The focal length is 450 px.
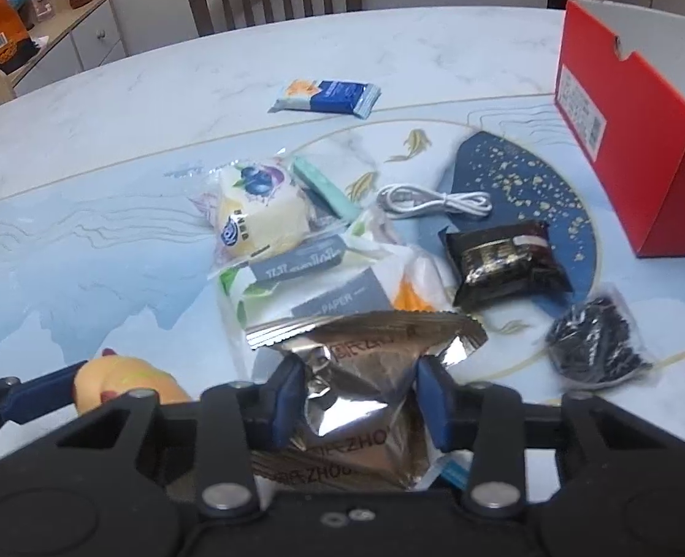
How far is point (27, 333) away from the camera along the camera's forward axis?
0.265 metres

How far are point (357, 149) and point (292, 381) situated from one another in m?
0.270

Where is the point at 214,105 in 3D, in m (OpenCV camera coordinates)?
(-0.133, -0.176, 0.433)

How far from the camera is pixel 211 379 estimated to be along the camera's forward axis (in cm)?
23.4

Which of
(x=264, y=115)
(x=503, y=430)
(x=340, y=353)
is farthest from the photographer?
(x=264, y=115)

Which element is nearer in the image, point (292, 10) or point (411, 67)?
point (411, 67)

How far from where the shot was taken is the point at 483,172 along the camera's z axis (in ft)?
1.053

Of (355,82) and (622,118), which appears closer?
(622,118)

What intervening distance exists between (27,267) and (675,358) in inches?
18.13

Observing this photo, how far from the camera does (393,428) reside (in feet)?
0.453

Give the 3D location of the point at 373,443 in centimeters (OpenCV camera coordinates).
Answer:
(0.9, 5.1, 13.6)

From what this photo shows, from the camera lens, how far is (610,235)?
27.0 centimetres

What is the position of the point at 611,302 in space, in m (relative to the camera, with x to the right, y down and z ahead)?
(0.141, 0.014, 0.211)

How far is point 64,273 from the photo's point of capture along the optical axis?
0.298 metres

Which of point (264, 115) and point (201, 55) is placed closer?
point (264, 115)

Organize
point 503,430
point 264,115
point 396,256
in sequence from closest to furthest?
point 503,430
point 396,256
point 264,115

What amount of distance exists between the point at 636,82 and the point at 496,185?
12.7 cm

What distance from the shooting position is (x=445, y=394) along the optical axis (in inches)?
4.06

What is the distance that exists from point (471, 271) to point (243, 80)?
363mm

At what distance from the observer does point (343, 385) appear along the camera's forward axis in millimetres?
137

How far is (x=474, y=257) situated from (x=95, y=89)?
1.840ft

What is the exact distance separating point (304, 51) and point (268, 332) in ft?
1.497

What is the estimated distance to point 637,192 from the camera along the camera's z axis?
0.810 ft
